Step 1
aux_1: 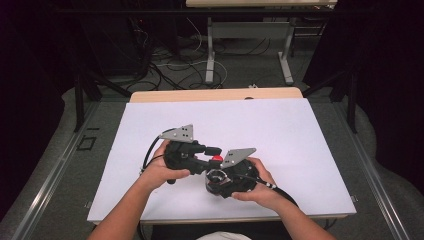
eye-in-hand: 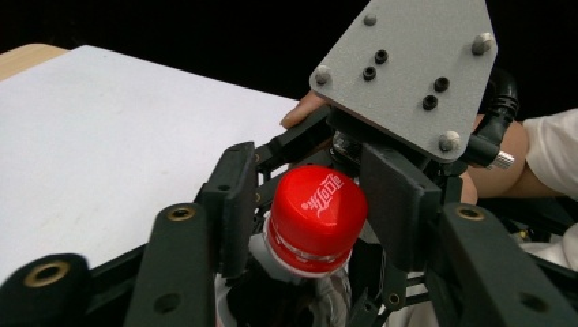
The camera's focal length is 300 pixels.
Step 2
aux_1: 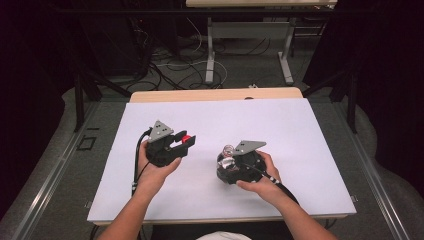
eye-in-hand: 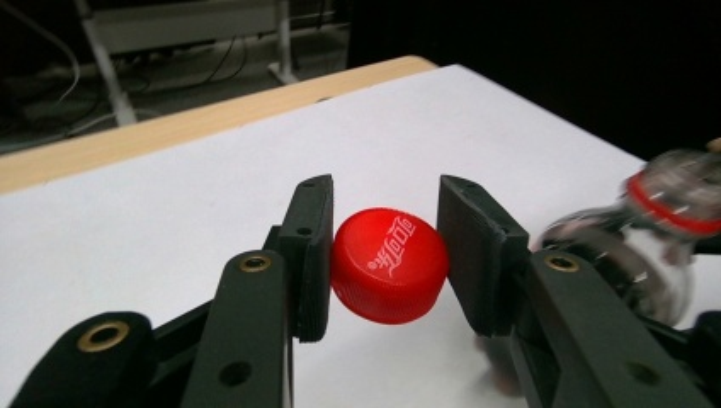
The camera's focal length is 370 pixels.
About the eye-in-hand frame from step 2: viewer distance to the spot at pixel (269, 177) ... 38.1 cm
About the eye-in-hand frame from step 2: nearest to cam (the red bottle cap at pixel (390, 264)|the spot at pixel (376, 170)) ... the red bottle cap at pixel (390, 264)
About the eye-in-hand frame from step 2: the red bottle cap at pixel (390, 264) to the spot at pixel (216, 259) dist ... 25.2 cm
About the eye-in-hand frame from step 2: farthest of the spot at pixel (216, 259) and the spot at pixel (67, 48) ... the spot at pixel (67, 48)
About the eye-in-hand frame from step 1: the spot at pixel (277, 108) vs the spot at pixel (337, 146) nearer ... the spot at pixel (337, 146)
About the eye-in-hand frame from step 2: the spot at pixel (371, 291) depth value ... 8.8 cm
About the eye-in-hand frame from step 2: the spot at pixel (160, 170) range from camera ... 37.3 cm
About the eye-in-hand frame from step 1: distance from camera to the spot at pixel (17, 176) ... 29.8 cm
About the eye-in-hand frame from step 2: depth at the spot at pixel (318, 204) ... 9.3 cm
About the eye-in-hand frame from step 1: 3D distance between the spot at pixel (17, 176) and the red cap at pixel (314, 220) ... 35.0 cm
